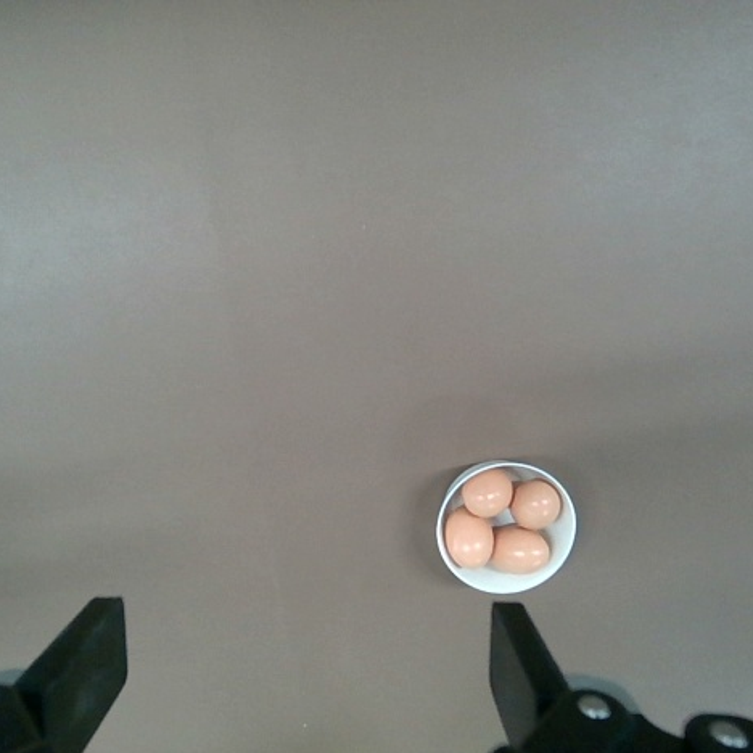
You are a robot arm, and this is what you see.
(1) After going 200 millimeters forward, am I still short of the bowl located at column 560, row 534? (Y/N)
Solution: Y
(2) Based on this wrist cam shot, is the smooth tan-orange egg located at column 485, row 491 left of where the TCP is now? (Y/N)
Solution: N
(3) To center the gripper on the bowl located at column 560, row 534, go left or right?
Solution: right
(4) How much farther forward along the tool axis is the smooth tan-orange egg located at column 485, row 491 than the fingertips (mm)?
Solution: 346
